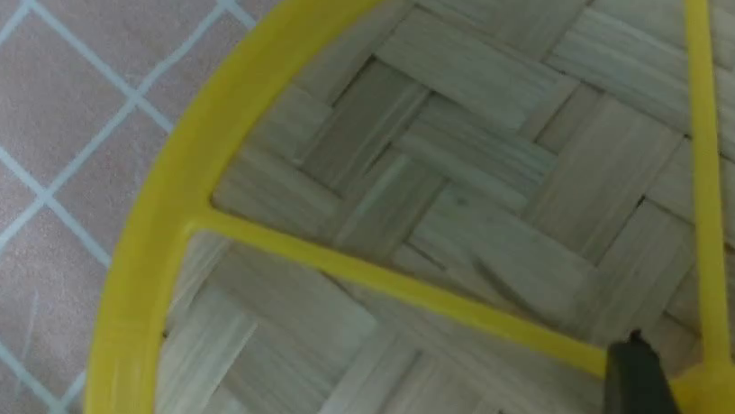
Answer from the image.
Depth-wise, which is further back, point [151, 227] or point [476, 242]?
point [151, 227]
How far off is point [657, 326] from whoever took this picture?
approx. 5.1 inches
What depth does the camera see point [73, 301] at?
approx. 9.6 inches
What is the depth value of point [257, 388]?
approx. 5.8 inches
